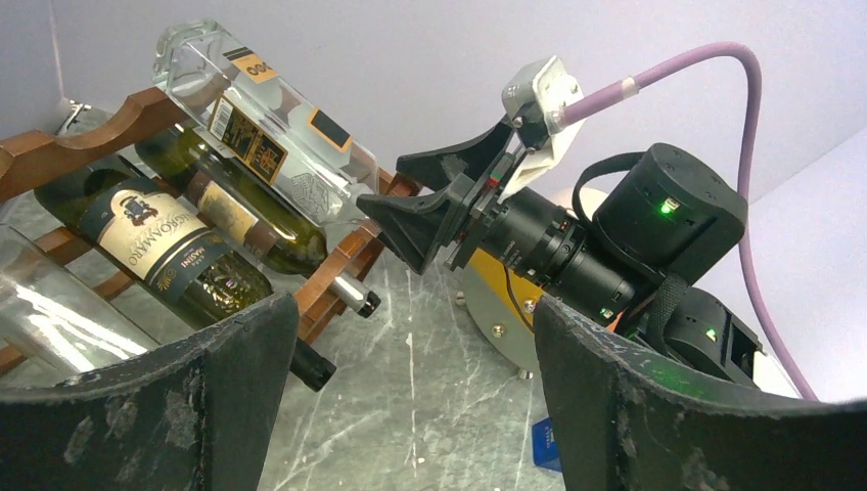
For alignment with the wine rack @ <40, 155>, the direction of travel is left.
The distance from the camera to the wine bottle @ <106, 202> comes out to thirty-six centimetres.
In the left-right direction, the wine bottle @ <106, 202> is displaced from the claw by twenty-six centimetres to the left.
